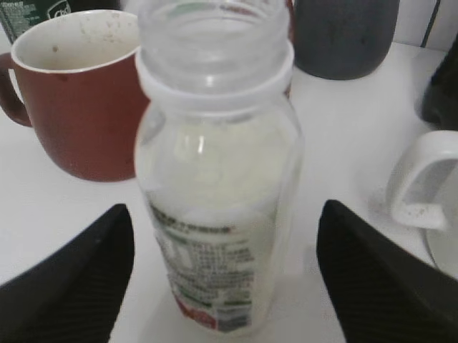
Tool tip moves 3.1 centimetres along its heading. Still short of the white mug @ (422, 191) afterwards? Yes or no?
yes
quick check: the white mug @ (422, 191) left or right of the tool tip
right
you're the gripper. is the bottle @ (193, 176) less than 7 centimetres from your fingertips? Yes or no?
yes
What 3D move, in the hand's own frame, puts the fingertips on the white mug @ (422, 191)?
right: 11.2 centimetres, down: 2.7 centimetres and forward: 7.2 centimetres
